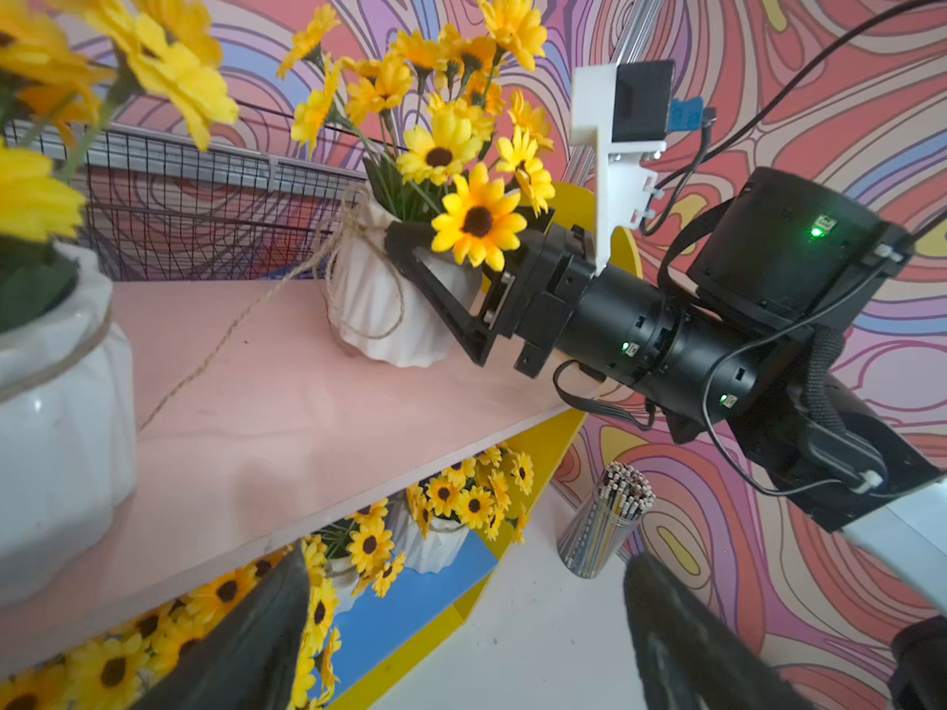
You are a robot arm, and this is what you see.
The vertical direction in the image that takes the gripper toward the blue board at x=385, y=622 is down.
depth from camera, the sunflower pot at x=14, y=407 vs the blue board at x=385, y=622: closer
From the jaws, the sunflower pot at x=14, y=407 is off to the left as seen in the photo.
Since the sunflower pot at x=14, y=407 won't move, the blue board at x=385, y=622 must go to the left in the image to meet it.
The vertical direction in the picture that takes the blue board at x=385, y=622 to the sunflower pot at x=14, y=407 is up.
